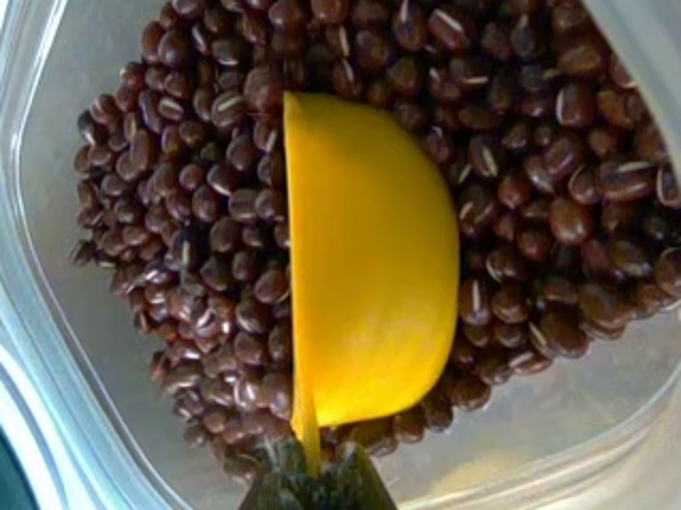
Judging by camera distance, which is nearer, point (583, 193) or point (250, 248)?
point (583, 193)

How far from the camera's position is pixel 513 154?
101 mm

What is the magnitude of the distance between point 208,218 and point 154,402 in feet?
0.18

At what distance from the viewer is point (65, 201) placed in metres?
0.17

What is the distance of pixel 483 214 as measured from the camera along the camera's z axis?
10.5cm

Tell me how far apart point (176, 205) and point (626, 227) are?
0.09 metres

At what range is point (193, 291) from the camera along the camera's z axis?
0.14 meters

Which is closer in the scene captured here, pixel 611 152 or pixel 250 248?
pixel 611 152

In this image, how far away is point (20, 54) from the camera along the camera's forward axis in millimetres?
128

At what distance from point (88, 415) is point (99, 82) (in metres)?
0.08

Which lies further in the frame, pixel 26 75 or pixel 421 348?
pixel 26 75

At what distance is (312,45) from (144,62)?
0.04m

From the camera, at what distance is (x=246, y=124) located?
125 mm

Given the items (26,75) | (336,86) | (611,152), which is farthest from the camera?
(26,75)

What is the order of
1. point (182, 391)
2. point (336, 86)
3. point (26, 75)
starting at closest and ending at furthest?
point (336, 86), point (26, 75), point (182, 391)

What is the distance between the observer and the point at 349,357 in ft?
0.33

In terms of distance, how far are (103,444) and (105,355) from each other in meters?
0.02

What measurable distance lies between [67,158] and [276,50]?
0.229 feet

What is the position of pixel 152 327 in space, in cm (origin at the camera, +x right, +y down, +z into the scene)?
(-4.5, 1.7, 16.6)

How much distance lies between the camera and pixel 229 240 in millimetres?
136

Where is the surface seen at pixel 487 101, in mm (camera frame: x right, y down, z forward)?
(21, -22, 101)

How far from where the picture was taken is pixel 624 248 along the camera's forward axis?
0.09 metres

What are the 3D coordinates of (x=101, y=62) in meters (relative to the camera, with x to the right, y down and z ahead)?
(-0.049, -0.039, 0.139)
